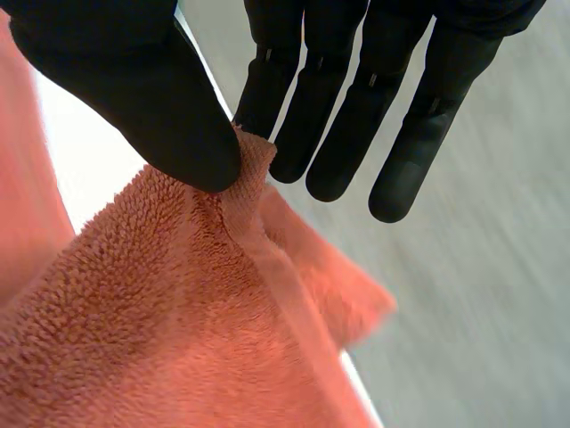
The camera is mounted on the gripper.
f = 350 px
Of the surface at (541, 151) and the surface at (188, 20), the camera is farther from the surface at (188, 20).
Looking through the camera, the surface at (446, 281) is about 538 mm away.
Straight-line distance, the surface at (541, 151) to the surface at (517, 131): 43 mm.
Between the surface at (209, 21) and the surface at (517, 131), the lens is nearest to the surface at (517, 131).
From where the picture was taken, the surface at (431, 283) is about 547 mm away.
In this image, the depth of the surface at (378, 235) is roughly 588 mm.
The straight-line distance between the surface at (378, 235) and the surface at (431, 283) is 111 mm.
